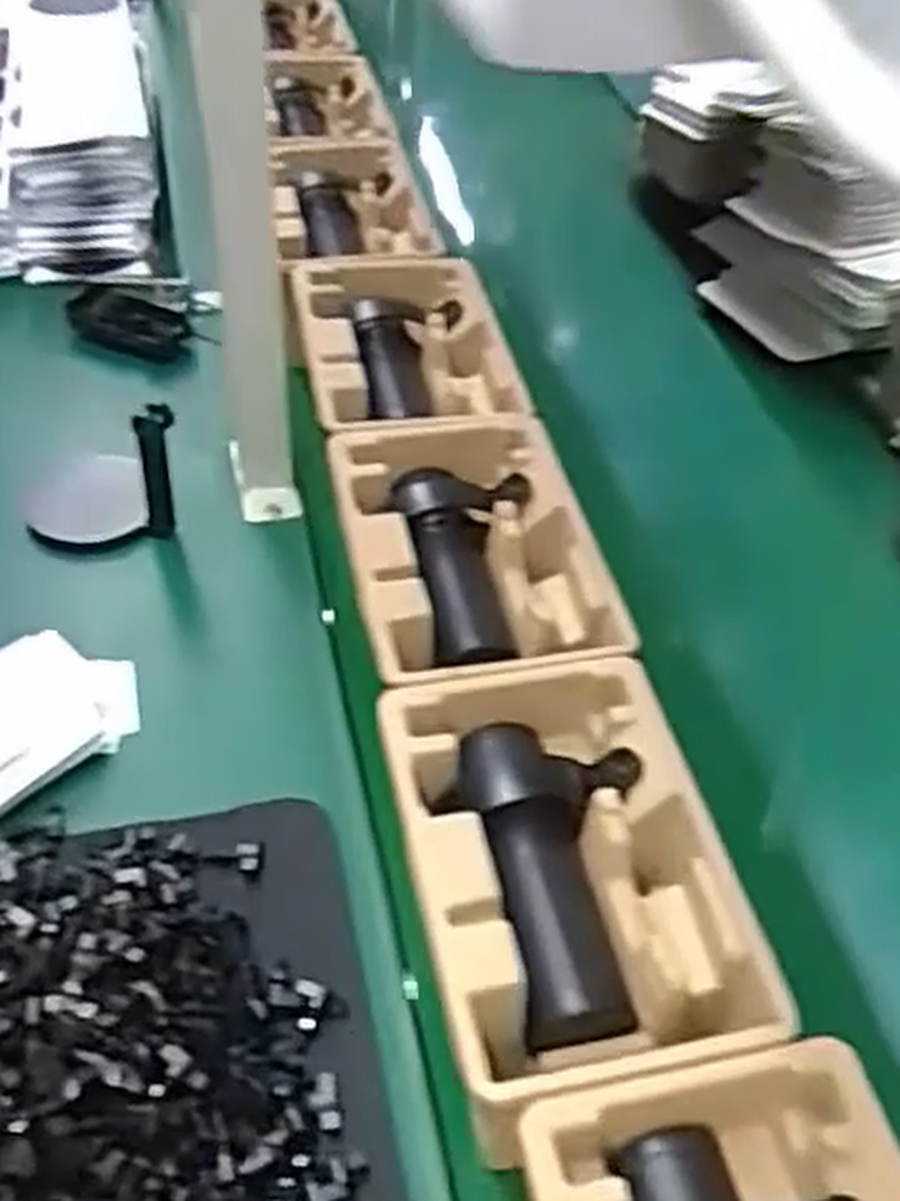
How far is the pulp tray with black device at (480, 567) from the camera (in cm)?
77.3
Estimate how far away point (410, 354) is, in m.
0.913
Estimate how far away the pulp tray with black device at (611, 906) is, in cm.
60.3
